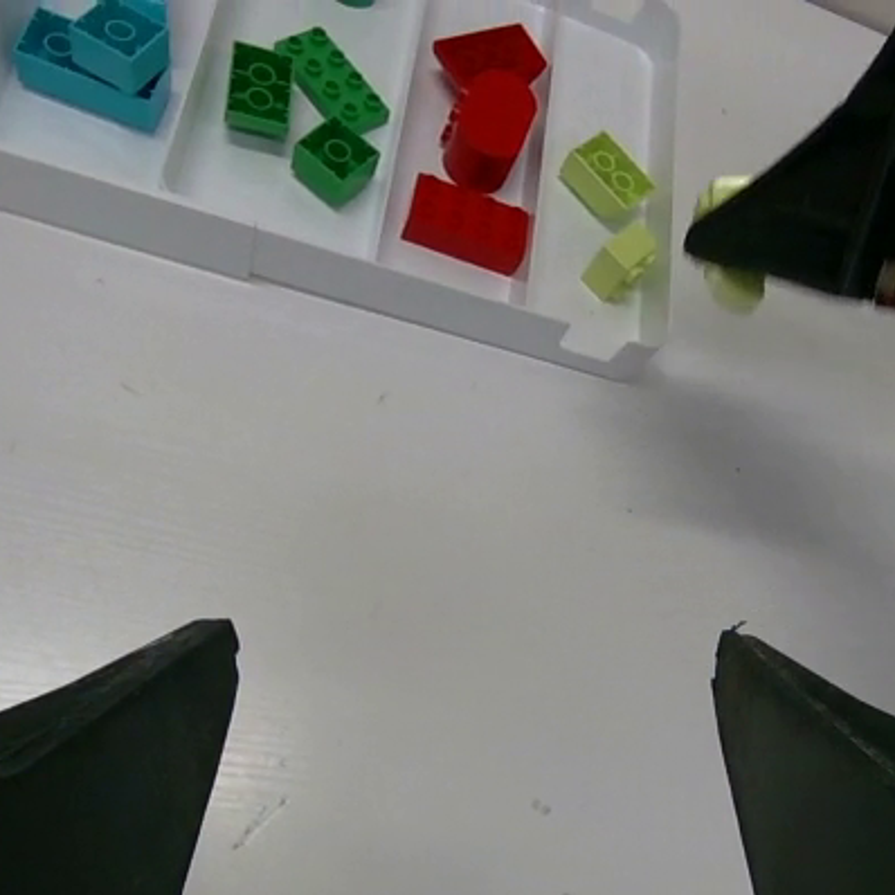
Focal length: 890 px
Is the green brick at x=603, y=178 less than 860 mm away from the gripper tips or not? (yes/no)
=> yes
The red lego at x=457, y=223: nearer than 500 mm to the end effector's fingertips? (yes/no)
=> yes
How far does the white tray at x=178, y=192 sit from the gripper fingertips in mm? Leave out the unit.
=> 375
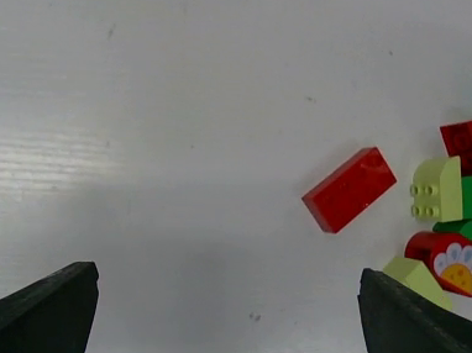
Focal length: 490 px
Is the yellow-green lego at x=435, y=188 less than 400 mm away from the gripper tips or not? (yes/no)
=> yes
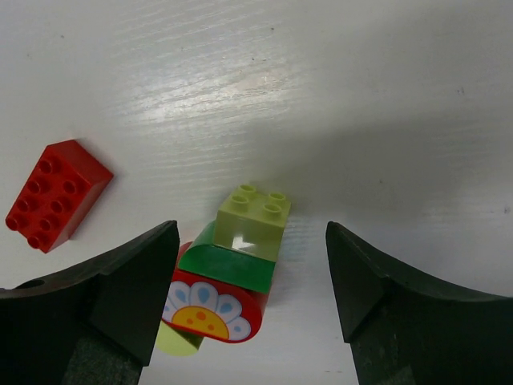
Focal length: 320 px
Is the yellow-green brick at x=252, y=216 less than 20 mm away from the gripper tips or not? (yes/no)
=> yes
